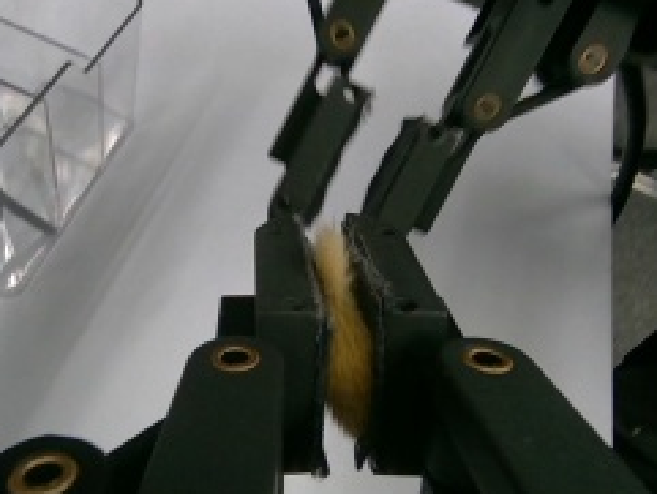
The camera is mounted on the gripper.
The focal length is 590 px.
### How far does the spot at <50, 47> lie from the point of view of this shot?
243mm

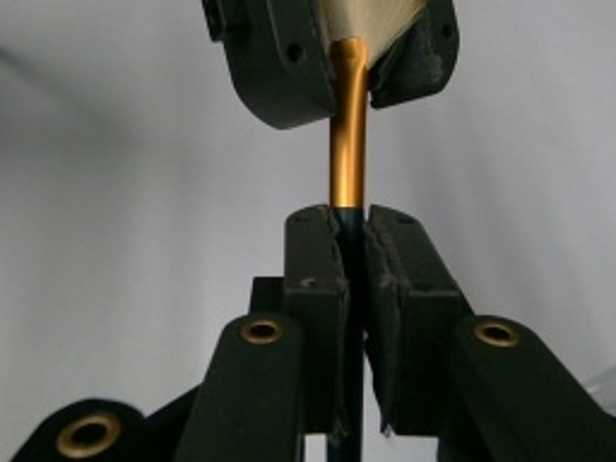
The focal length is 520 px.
### How far does the makeup brush near <347, 135> lie from the point of view of this shot?
91mm

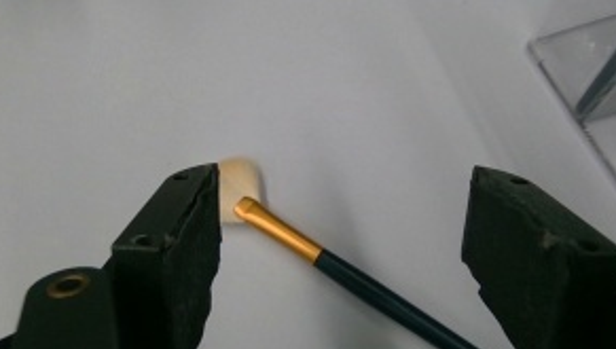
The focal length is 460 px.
### How far does the spot at <540, 170> lie from the point of view of this shot?
171mm

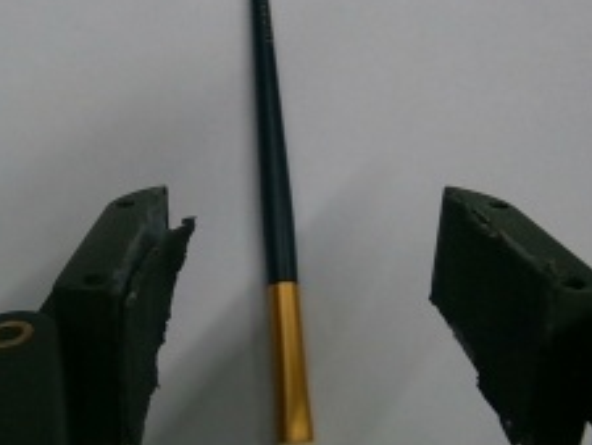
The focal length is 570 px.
### How far does the thin brush near <277, 235> lie from the point of view of this shot?
142mm

